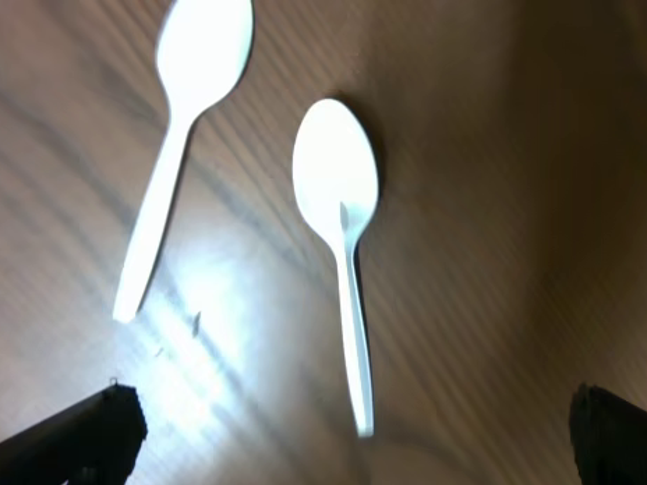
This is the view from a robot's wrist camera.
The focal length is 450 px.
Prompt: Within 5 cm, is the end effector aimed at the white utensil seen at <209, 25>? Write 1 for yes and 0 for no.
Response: 0

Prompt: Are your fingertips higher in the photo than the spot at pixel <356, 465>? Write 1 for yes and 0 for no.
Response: 1

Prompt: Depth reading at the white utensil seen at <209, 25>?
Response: 19.8 cm

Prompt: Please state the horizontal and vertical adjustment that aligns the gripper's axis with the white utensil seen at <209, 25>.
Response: 6.1 cm to the left / 7.5 cm up

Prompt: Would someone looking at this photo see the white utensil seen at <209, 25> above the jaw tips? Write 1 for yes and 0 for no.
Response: 1

